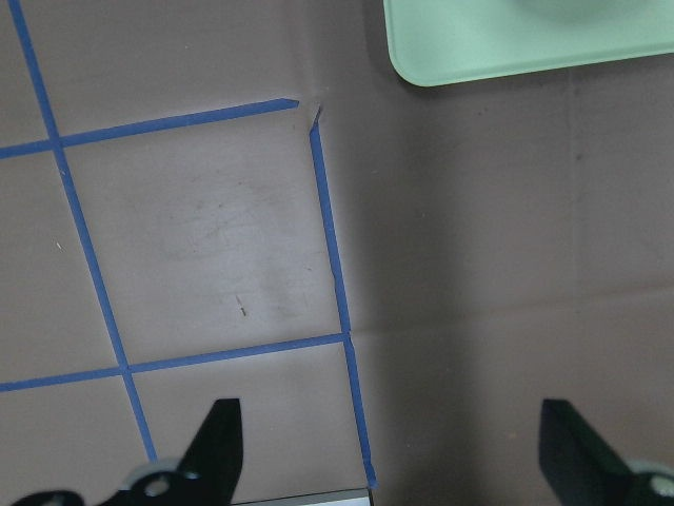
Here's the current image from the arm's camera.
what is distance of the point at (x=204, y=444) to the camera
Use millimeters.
110 mm.

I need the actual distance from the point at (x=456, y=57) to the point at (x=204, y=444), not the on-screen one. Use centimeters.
42 cm.

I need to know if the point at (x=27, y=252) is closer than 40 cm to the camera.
No.

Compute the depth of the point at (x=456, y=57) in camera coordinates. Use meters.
0.45 m.

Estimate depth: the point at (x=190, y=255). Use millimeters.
499 mm.

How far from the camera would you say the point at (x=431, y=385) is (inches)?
21 in.

